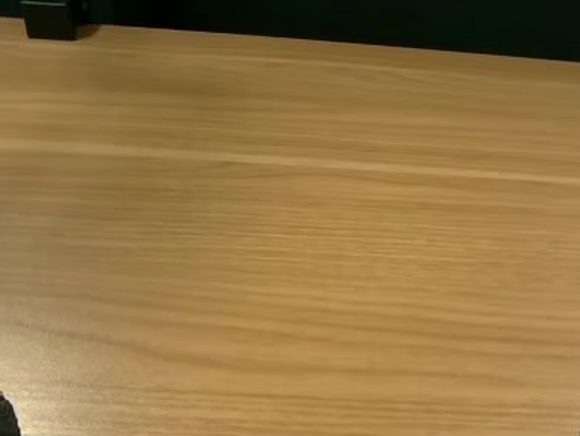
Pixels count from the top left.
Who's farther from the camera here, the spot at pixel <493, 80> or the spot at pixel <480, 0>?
the spot at pixel <480, 0>
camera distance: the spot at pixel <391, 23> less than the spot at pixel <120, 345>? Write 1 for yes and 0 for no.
0
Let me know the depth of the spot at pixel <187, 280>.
31.7 centimeters
